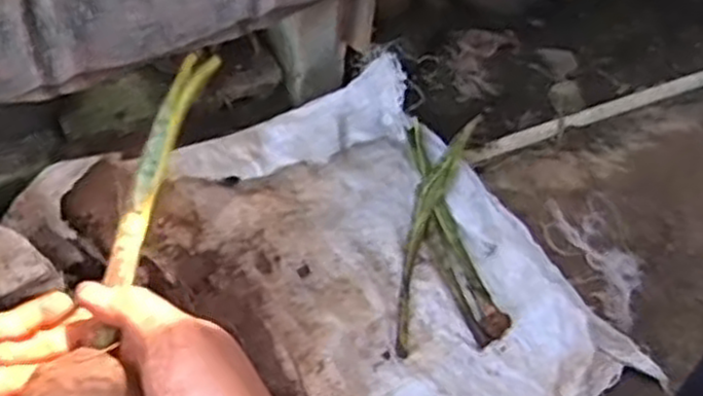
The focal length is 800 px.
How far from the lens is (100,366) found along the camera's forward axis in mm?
359

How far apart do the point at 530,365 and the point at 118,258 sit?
57.7 centimetres

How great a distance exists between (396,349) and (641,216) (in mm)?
383

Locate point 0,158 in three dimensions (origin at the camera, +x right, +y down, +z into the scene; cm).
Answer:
(-38.7, -4.3, 86.6)

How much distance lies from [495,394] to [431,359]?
78 mm

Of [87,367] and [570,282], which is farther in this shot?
[570,282]

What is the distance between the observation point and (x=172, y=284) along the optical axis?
2.810 ft

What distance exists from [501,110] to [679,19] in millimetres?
360

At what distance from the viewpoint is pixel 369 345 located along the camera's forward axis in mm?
850

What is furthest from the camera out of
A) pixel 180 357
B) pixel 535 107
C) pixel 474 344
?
pixel 535 107

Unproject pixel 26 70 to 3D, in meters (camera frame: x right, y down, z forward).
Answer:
(-0.273, -0.107, 0.662)

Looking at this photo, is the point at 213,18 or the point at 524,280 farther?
the point at 524,280

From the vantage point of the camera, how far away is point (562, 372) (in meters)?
0.846

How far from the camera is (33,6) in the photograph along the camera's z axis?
643mm

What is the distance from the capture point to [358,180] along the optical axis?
981 millimetres

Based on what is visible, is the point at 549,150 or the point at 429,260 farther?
the point at 549,150

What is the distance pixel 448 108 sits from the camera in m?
1.083

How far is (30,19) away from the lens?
645 mm

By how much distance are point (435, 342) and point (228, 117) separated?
384 millimetres

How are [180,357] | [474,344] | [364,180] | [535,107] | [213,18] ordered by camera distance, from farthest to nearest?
1. [535,107]
2. [364,180]
3. [474,344]
4. [213,18]
5. [180,357]

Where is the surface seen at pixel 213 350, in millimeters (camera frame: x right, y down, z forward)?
(-60, 66, 343)

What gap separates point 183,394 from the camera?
0.330 metres

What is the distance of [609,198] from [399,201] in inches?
10.70
